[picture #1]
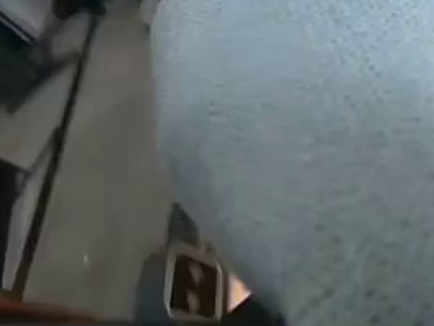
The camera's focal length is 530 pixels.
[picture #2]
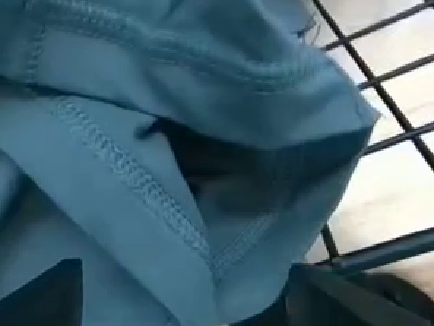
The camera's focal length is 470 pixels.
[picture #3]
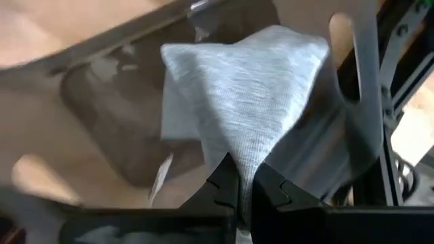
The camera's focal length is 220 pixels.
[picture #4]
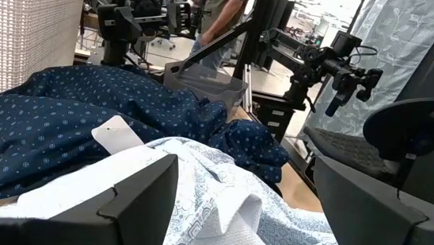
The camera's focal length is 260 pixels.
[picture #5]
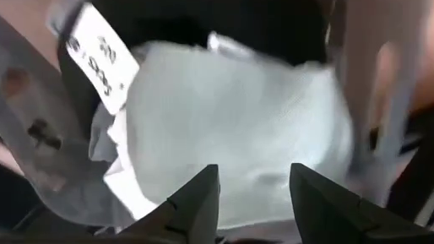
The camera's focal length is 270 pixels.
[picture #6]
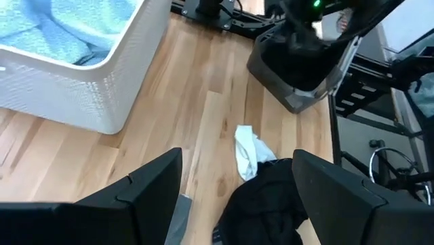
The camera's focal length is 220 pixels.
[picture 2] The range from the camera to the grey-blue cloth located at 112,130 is 0.12m.
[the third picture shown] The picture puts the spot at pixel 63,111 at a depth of 0.17m.
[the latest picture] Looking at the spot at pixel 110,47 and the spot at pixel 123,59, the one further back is the spot at pixel 110,47.
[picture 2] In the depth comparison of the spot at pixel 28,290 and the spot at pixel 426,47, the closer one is the spot at pixel 28,290.
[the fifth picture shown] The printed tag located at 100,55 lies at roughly 0.14m from the camera.
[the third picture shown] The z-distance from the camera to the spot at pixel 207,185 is 0.07m.
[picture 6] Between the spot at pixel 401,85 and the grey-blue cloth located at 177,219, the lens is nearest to the grey-blue cloth located at 177,219.
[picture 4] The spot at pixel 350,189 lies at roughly 0.08m from the camera.
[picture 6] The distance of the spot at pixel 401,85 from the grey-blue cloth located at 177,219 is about 0.75m.
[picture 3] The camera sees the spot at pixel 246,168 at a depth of 0.08m.
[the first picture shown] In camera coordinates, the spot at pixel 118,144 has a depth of 2.20m.
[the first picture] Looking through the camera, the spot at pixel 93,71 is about 2.65m away.
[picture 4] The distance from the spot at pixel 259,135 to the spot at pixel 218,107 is 0.08m.
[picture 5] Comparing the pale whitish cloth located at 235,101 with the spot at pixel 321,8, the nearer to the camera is the pale whitish cloth located at 235,101.
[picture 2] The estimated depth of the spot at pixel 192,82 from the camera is 0.12m.
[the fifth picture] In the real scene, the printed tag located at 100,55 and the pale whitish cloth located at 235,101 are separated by 0.07m, point to point.
